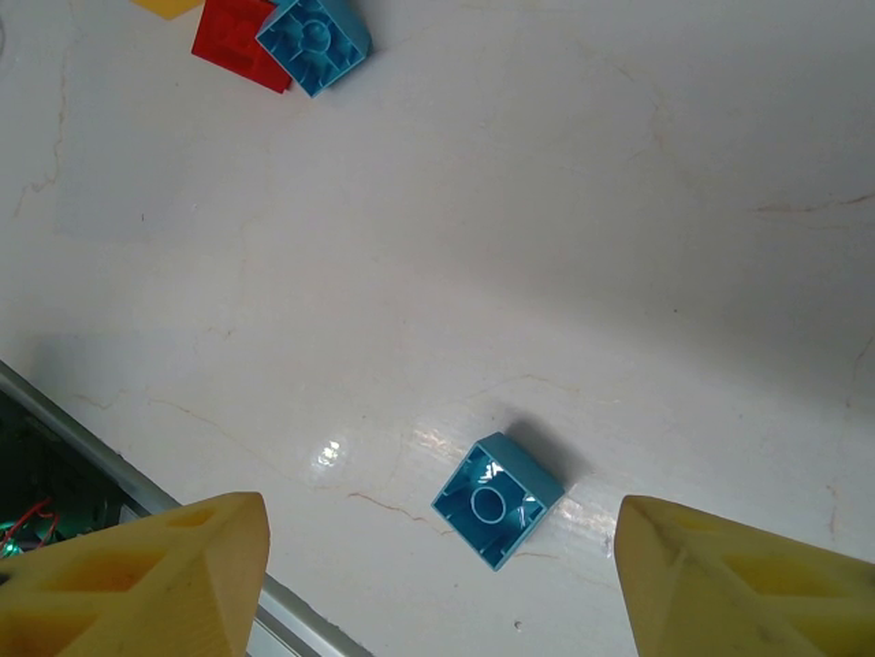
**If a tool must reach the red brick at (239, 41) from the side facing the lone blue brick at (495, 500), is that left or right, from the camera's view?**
Right

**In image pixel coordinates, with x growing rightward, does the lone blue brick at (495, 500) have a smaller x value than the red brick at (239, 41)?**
No

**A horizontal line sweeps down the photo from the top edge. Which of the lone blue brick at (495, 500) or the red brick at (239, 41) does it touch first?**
The red brick

